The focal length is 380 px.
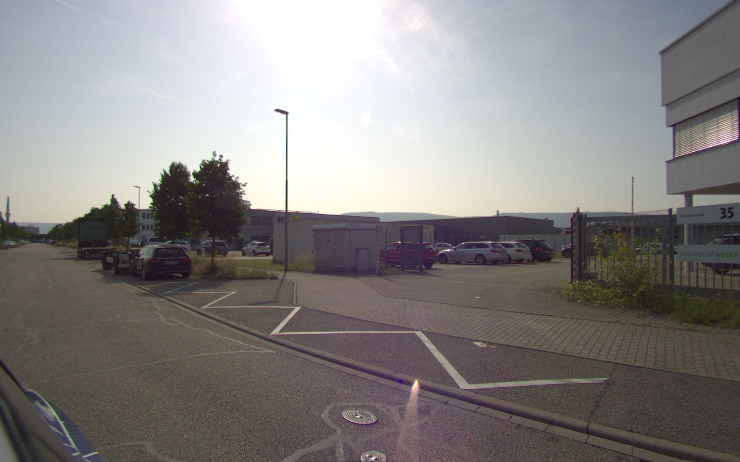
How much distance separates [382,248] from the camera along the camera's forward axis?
664 inches

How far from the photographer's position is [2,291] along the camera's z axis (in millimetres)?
13436

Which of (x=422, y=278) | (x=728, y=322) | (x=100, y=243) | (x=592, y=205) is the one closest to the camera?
(x=728, y=322)

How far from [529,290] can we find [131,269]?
1774cm

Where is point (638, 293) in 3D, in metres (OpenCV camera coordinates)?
(6.03, 1.36, 8.45)

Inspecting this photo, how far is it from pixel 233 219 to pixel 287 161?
4033 mm

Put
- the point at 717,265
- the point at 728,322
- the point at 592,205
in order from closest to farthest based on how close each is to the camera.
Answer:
the point at 728,322
the point at 717,265
the point at 592,205

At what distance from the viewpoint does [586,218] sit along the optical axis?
10.6 meters

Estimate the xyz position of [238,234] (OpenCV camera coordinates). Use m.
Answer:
(-5.99, 0.24, 18.32)

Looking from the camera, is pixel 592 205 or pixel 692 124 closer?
pixel 592 205

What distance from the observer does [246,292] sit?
487 inches

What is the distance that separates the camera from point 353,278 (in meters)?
15.8

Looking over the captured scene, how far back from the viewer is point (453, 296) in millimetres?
10315

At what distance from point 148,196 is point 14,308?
14.5 m

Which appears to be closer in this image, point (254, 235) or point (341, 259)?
point (341, 259)

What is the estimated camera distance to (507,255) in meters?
24.4

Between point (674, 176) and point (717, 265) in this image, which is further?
point (674, 176)

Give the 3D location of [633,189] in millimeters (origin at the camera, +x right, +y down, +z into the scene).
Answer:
(23191, -3315, 33094)

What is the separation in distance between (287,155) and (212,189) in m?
4.35

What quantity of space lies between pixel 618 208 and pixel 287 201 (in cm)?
1443

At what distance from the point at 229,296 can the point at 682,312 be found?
10913mm

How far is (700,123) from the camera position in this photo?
15911mm

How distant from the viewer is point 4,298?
37.9ft
